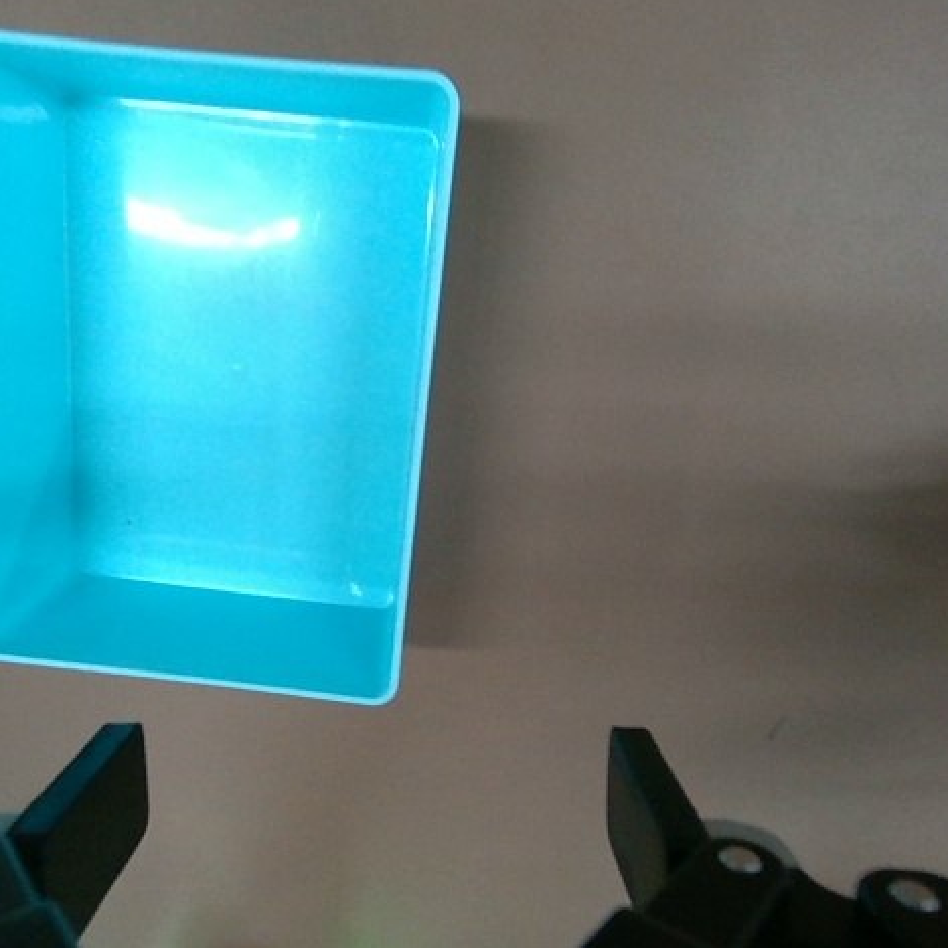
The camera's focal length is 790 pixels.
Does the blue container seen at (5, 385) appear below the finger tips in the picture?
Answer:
no
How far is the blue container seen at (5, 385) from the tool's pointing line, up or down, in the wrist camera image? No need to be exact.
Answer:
9 centimetres up
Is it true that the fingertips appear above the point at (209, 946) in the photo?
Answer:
yes
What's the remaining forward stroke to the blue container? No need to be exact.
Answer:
28 centimetres
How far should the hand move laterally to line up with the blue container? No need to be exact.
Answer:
22 centimetres to the left
